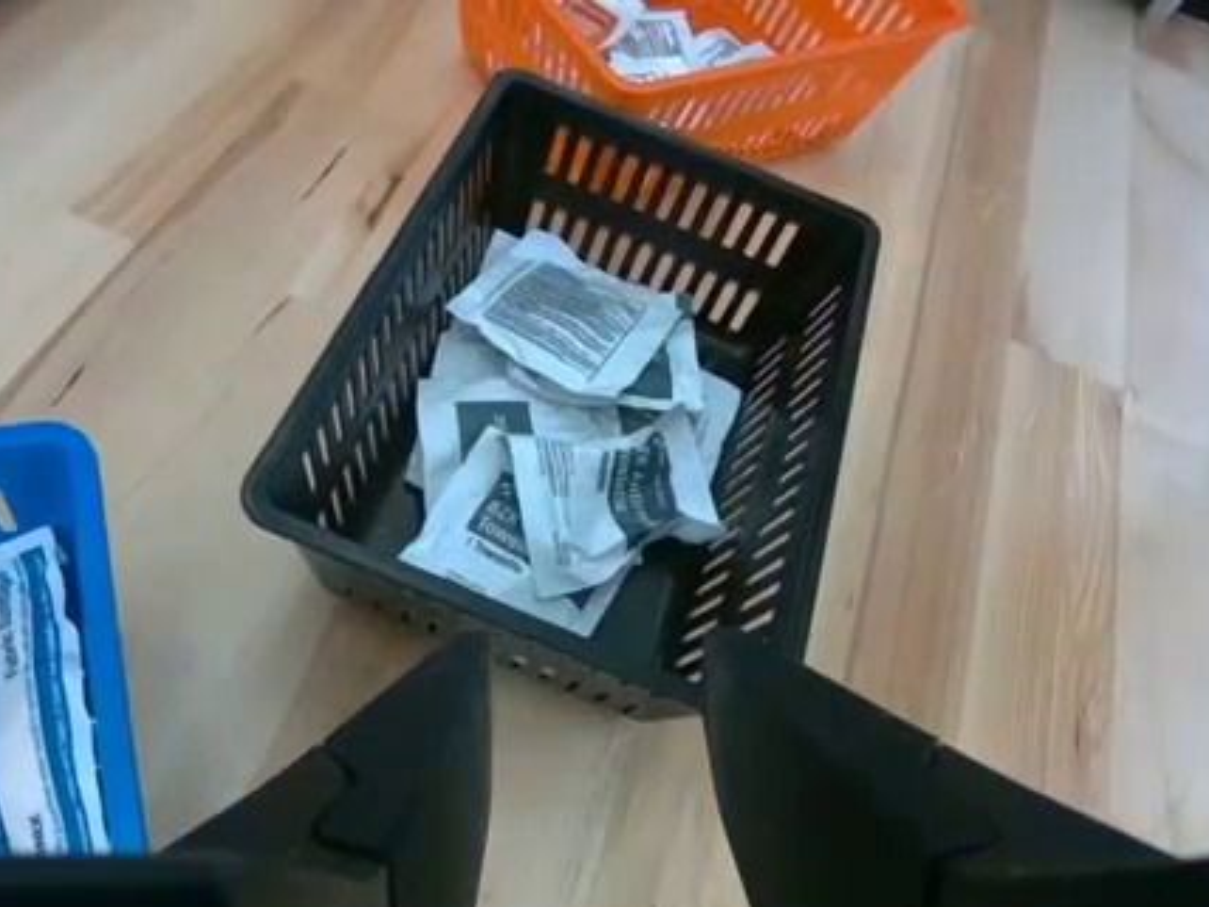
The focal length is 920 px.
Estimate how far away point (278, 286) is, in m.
0.270
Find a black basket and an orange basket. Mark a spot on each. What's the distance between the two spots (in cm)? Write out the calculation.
Black basket: at (693, 224), depth ≈ 26.5 cm
Orange basket: at (769, 108), depth ≈ 30.4 cm
Difference in the image plane ≈ 6.1 cm
Depth difference = 30.4 - 26.5 = 3.9 cm
Straight-line distance = √(difference in the image plane² + depth difference²) = √(6.1² + 3.9²) = 7.2 cm
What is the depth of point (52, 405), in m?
0.237
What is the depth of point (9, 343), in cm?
24.3
